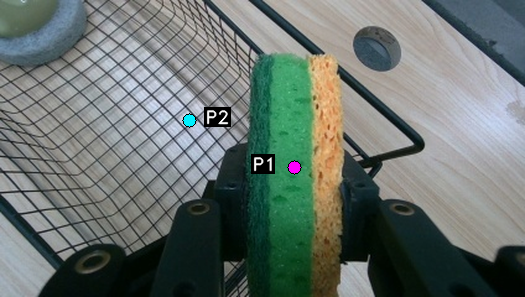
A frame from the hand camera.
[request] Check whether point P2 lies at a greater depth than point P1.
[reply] Yep
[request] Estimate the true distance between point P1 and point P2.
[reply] 16.1 cm
